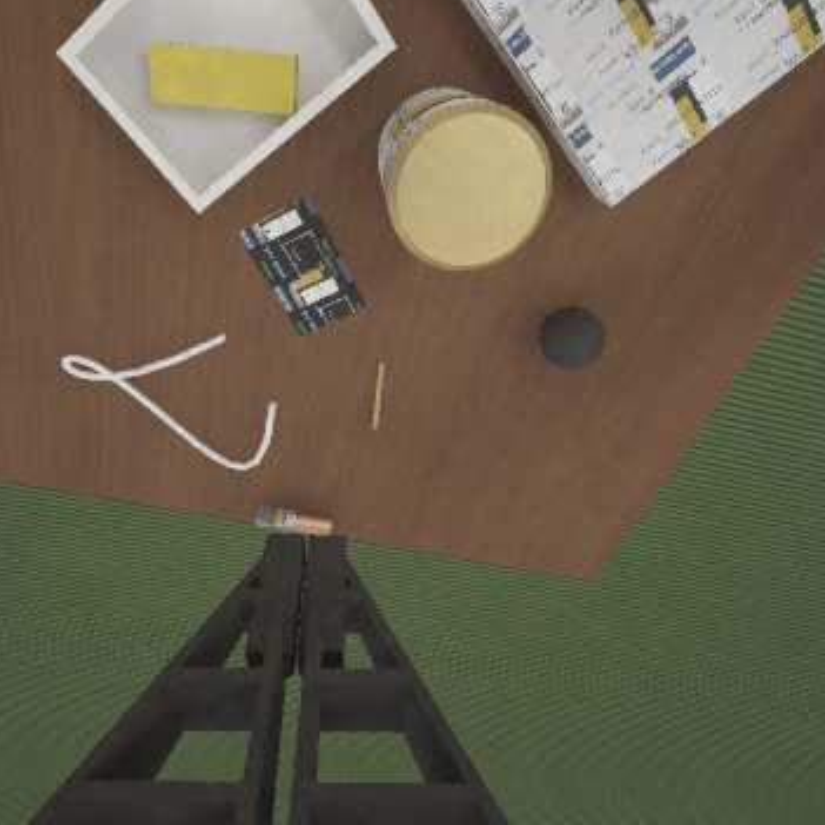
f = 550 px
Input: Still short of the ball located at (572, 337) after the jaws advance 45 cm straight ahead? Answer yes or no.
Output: No.
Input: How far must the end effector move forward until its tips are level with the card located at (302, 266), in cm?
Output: 27.3 cm.
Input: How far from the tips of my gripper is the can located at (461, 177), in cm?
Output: 18.1 cm.
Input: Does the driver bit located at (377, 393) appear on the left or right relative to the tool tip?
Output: Right.
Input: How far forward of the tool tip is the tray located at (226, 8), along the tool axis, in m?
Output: 0.275 m.
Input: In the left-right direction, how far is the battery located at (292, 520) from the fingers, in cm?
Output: 4.6 cm left.
